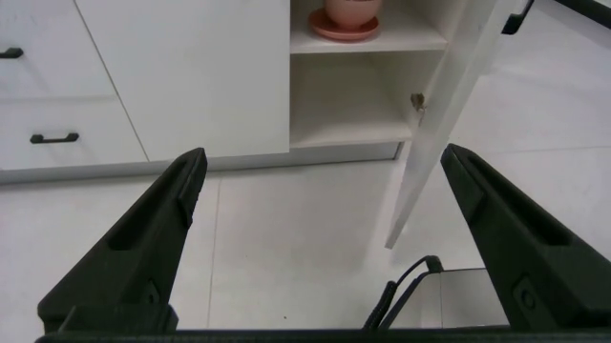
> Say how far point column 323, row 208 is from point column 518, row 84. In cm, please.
114.1
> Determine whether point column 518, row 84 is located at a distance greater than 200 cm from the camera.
no
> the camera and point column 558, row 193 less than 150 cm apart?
yes
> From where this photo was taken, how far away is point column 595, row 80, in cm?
140.0
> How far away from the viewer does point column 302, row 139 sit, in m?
0.880
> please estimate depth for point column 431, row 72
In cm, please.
77.3
